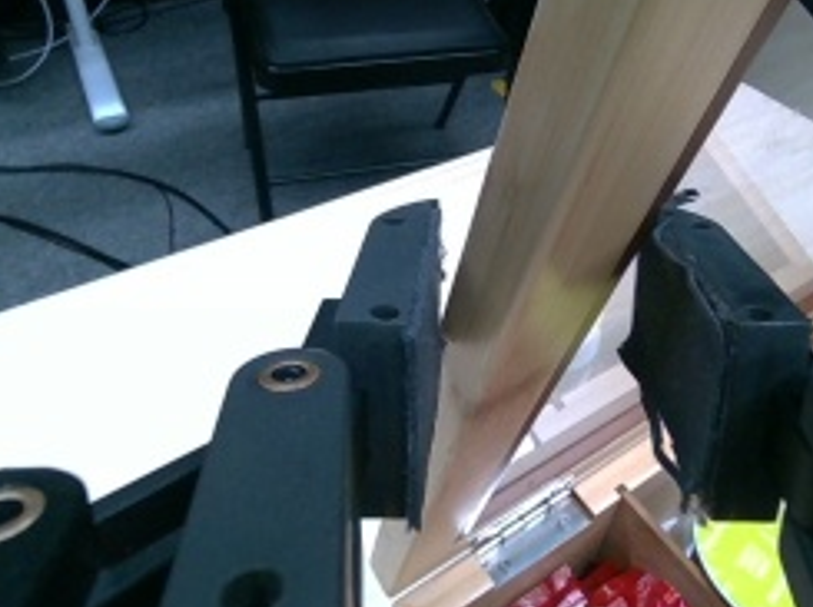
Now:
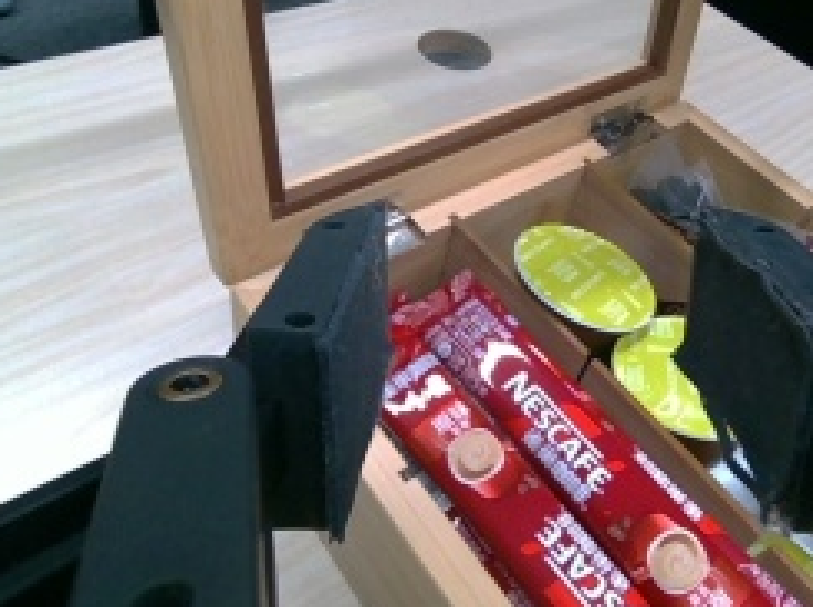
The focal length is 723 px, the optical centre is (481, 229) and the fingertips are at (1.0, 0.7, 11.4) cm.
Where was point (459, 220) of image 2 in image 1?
[628, 492]
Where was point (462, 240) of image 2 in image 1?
[632, 518]
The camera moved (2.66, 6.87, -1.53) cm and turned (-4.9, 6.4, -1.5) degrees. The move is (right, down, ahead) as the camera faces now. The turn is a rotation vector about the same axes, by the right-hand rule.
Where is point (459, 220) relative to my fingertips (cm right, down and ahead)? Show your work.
Same point in image 1: (628, 492)
Lens distortion: small
With the camera's turn undone = (628, 492) rotated by (4.9, -6.4, 1.5) degrees = (537, 423)
Disparity in y = 423 - 220 = 203 px
Pixels from centre = 423 - 229 = 194 px
Depth = (focal length * move down - pixels from centre * move ahead) / disparity = (723 * 6.87 - 194 * (-1.53)) / 203 = (4967.01 - (-296.82)) / 203 = 5263.83 / 203 = 25.9 cm
Right of the camera = (x - centre x) * depth / focal length = (459 - 481) * 25.9 / 723 = -0.8 cm
Down from the camera = (y - centre y) * depth / focal length = (220 - 229) * 25.9 / 723 = -0.3 cm
Offset = (right, down, depth) - fingertips = (-0.8, -0.3, 25.9) - (1.0, 0.7, 11.4) = (-1.8, -1.0, 14.5) cm
Between the fingers? no
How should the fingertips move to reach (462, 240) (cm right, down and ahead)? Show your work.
Same point in image 1: (632, 518)
Lens distortion: small
With the camera's turn undone = (632, 518) rotated by (4.9, -6.4, 1.5) degrees = (540, 447)
Disparity in y = 447 - 240 = 207 px
Pixels from centre = 447 - 229 = 218 px
Depth = (focal length * move down - pixels from centre * move ahead) / disparity = (723 * 6.87 - 218 * (-1.53)) / 207 = (4967.01 - (-333.54)) / 207 = 5300.55 / 207 = 25.6 cm
Right of the camera = (x - centre x) * depth / focal length = (462 - 481) * 25.6 / 723 = -0.7 cm
Down from the camera = (y - centre y) * depth / focal length = (240 - 229) * 25.6 / 723 = 0.4 cm
Offset = (right, down, depth) - fingertips = (-0.7, 0.4, 25.6) - (1.0, 0.7, 11.4) = (-1.7, -0.3, 14.2) cm
Between the fingers? no
